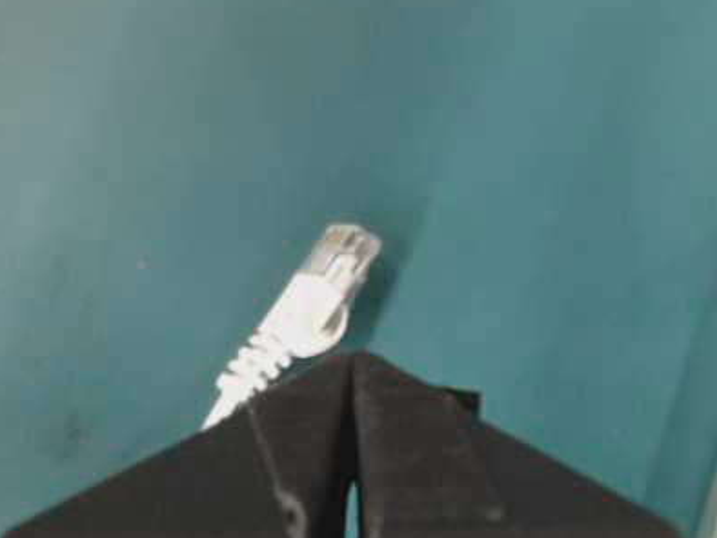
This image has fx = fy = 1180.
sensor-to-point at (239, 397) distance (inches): 9
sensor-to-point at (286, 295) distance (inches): 9
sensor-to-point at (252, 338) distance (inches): 9
